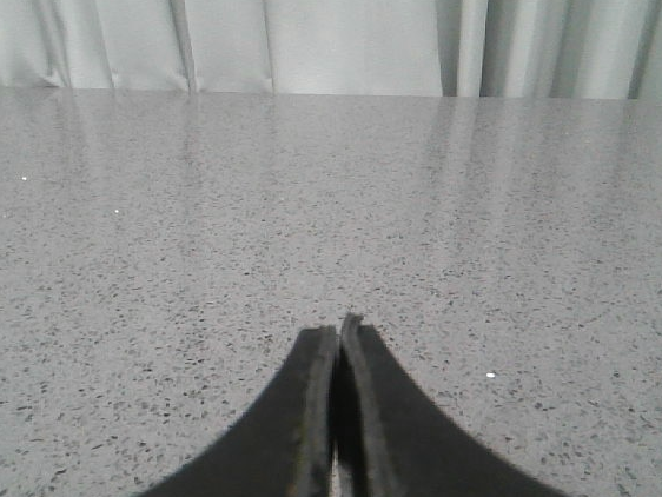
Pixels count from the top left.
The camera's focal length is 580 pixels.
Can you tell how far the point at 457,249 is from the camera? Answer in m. Roughly 0.328 m.
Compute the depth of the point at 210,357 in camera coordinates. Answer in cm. Roughly 24.0 cm.
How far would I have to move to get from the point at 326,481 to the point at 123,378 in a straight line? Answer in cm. Roughly 16.6 cm.
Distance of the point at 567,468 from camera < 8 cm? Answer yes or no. No.
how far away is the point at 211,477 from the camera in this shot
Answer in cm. Roughly 6.7 cm.
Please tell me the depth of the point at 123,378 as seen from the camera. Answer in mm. Roughly 228 mm.
